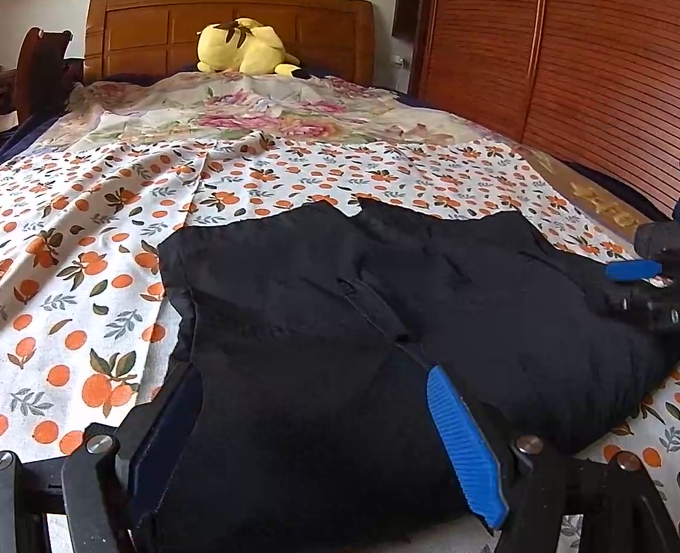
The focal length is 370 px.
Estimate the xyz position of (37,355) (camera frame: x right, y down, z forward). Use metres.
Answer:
(-0.219, 0.058, 0.202)

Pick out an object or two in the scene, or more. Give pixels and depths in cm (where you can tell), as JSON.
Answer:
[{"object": "yellow plush toy", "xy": [241, 46], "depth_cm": 126.8}, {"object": "wooden headboard", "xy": [142, 25], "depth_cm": 120.6}, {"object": "orange-print sheet", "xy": [21, 291], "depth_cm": 24.4}, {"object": "slatted wooden wardrobe", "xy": [597, 20]}, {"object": "pink floral cover", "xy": [262, 110]}]

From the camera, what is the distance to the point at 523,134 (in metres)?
1.040

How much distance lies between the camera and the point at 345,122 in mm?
936

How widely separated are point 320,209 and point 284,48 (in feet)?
4.387

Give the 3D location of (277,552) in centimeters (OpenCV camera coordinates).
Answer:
(-2.3, 11.1, 11.8)

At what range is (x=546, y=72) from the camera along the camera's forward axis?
2.931 feet

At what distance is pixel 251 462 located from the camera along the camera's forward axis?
0.455 feet

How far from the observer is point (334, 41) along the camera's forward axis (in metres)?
1.557

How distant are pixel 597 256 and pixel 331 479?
1.736 ft

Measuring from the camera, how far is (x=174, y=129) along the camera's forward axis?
755mm

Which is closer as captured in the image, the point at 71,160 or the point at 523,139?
the point at 71,160

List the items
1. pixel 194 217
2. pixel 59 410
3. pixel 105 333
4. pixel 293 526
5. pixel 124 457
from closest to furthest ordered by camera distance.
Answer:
pixel 124 457 < pixel 293 526 < pixel 59 410 < pixel 105 333 < pixel 194 217

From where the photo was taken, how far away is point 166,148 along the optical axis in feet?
1.825

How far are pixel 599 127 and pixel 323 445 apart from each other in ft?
3.478

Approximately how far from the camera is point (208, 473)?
0.129 metres

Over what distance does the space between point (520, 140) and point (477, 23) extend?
1.683ft

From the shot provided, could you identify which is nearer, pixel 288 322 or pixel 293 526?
pixel 293 526
